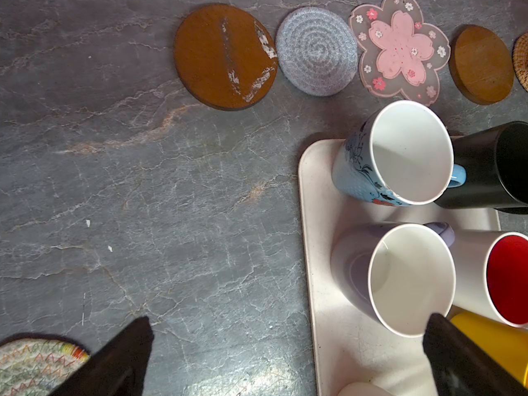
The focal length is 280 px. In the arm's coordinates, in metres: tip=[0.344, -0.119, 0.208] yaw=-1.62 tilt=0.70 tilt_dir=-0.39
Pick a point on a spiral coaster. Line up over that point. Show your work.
Spiral coaster: pixel (317, 45)
Going straight down, the gripper lands at: (235, 262)
Offset right in the image ≈ 0.090 m
Offset up in the image ≈ 0.234 m
Image right, in the arm's axes = (cos(yaw), sin(yaw)) = (cos(-1.62), sin(-1.62)) = (-0.049, -0.999)
Image up, in the arm's axes = (-sin(yaw), cos(yaw)) = (0.999, -0.049)
Move = offset right × image right + offset up × image up = 0.090 × (-0.049, -0.999) + 0.234 × (0.999, -0.049) = (0.229, -0.101) m
Target = tip + move = (0.344, -0.119) + (0.229, -0.101) = (0.573, -0.220) m
Distance to move = √(0.229² + (-0.101)²) = 0.250 m
Lined up before moving (within 0.02 m)? 0.250 ≥ 0.02, so no
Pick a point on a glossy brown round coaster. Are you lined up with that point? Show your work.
Glossy brown round coaster: pixel (223, 45)
Going straight down, the gripper lands at: (235, 262)
Offset right in the image ≈ -0.019 m
Offset up in the image ≈ 0.212 m
Image right, in the arm's axes = (cos(yaw), sin(yaw)) = (cos(-1.62), sin(-1.62)) = (-0.049, -0.999)
Image up, in the arm's axes = (-sin(yaw), cos(yaw)) = (0.999, -0.049)
Move = offset right × image right + offset up × image up = -0.019 × (-0.049, -0.999) + 0.212 × (0.999, -0.049) = (0.213, 0.009) m
Target = tip + move = (0.344, -0.119) + (0.213, 0.009) = (0.557, -0.110) m
Distance to move = √(0.213² + 0.009²) = 0.213 m
Lined up (within 0.02 m)? 0.213 ≥ 0.02, so no
